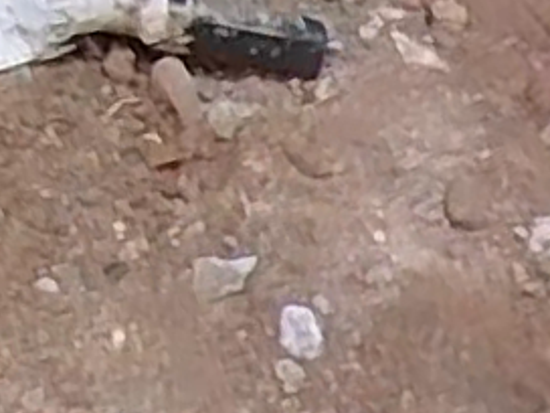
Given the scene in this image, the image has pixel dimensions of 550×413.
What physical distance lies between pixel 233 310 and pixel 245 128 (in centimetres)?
10.5

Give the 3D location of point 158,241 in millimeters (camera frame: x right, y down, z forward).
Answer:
(-53, 16, 572)

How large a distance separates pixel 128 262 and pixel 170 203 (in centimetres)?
3.9

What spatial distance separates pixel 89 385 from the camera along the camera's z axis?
521mm

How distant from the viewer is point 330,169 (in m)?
0.617

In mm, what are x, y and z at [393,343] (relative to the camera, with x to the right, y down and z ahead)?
(52, 60, 564)

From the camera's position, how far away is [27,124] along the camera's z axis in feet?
1.907

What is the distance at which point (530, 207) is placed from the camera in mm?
653

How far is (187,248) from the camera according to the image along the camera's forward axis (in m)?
0.575

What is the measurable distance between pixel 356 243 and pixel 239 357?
0.278ft

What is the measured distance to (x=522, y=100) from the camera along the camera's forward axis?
0.695m

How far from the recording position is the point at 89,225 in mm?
568

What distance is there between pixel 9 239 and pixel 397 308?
0.176 metres

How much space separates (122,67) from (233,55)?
5.6 cm

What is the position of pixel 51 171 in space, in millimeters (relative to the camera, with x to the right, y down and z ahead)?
(-103, -16, 576)

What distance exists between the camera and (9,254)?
0.548 meters

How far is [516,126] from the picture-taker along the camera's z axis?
2.241 feet

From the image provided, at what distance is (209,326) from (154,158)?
0.090m
